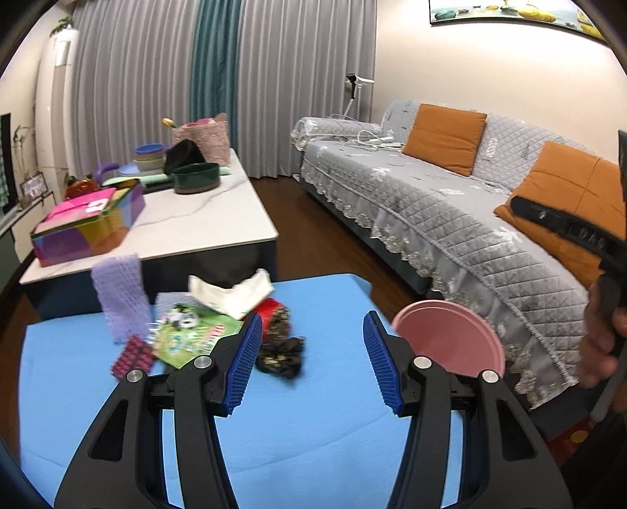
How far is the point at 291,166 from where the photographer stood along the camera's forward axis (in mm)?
2183

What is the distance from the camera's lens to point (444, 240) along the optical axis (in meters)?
0.65

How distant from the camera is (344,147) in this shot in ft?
4.58

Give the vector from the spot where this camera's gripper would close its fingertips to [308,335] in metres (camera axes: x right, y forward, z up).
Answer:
(-0.008, 0.216, -0.084)

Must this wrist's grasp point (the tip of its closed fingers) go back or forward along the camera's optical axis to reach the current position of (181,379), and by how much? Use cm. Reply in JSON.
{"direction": "back", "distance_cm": 6.9}

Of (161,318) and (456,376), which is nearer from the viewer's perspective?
(456,376)

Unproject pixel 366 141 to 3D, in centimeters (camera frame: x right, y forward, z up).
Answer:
(38.4, 160.8, 83.8)

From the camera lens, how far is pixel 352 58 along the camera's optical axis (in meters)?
1.74

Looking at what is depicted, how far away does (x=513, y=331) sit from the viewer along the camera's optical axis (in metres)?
0.43

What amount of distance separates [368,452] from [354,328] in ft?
0.64

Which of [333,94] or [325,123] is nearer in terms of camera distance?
[325,123]

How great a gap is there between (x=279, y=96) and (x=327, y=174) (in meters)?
1.09

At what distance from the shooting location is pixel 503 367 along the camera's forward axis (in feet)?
1.00

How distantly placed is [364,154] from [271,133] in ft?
3.74

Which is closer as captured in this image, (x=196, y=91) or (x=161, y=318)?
(x=161, y=318)

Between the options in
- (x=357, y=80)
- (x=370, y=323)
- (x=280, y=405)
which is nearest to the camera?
(x=370, y=323)

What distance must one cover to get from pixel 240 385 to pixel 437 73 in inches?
77.81

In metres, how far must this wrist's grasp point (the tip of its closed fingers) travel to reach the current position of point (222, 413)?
0.08

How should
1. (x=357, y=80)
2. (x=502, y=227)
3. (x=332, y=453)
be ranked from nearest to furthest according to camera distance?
(x=332, y=453), (x=502, y=227), (x=357, y=80)

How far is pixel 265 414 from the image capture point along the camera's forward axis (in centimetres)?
23.6

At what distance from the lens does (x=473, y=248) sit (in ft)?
1.80

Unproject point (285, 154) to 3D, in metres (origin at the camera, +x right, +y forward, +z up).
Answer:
(-0.264, 2.096, 0.938)

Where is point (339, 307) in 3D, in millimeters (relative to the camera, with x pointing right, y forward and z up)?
(44, 400, -88)

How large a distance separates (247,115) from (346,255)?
1548 mm

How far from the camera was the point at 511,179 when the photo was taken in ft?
2.80

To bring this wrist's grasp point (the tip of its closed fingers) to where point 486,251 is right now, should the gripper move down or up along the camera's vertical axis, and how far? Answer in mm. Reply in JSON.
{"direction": "up", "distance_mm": 45}

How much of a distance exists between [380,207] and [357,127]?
3.545ft
